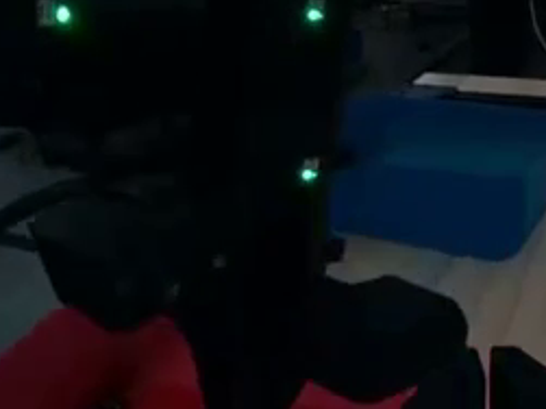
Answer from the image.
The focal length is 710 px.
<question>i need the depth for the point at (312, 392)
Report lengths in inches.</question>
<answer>~14.1 in</answer>
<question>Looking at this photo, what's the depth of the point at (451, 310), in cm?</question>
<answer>~24.7 cm</answer>
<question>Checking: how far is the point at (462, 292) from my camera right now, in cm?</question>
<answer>~43.8 cm</answer>
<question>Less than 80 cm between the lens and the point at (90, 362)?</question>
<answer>Yes</answer>
